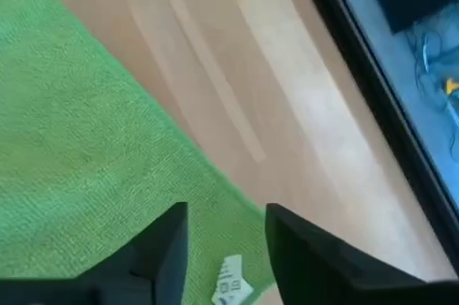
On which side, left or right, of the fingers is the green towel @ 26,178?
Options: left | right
left
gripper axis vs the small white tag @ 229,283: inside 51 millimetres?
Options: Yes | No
No
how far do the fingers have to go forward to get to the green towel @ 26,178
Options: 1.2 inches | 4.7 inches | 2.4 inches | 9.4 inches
1.2 inches
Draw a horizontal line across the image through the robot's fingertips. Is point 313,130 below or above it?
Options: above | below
above
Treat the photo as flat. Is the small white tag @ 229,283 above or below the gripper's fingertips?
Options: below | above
below
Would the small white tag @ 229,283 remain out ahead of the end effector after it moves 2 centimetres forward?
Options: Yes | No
Yes
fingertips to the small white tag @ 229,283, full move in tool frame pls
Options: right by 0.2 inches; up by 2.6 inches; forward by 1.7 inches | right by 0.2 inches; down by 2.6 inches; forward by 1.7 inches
right by 0.2 inches; down by 2.6 inches; forward by 1.7 inches
